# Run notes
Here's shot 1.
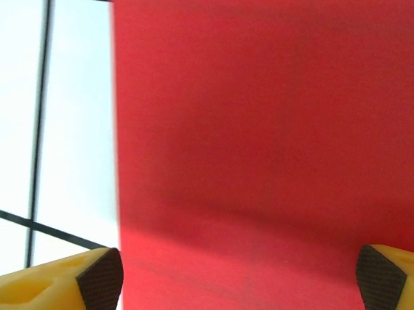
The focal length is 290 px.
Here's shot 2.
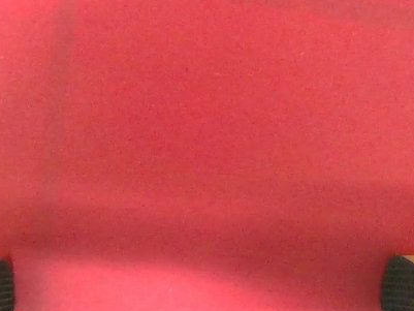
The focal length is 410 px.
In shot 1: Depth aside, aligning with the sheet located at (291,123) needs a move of 17 millimeters to the right and 39 millimeters up.
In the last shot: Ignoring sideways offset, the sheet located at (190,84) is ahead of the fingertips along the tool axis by 12 millimeters.
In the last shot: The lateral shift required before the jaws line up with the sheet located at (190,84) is 2 millimeters to the left.
